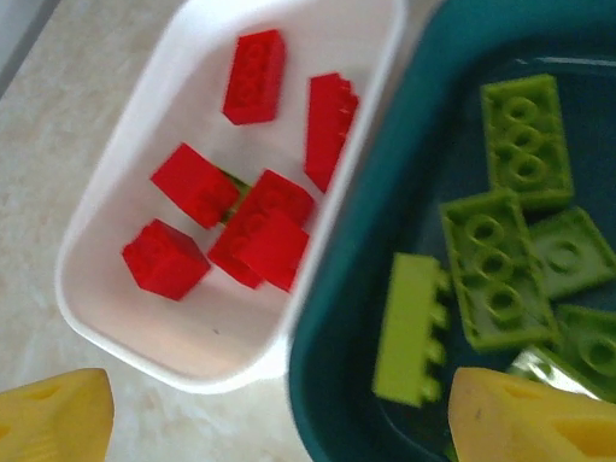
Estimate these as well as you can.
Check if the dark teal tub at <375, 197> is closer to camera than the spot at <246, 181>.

Yes.

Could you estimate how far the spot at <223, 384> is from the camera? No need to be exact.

203 millimeters.

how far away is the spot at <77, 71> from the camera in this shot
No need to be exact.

449 millimeters.

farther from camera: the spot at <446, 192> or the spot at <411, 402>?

The spot at <446, 192>.

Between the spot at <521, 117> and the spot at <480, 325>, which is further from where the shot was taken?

The spot at <521, 117>.

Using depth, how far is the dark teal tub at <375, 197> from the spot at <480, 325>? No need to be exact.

70 millimeters.

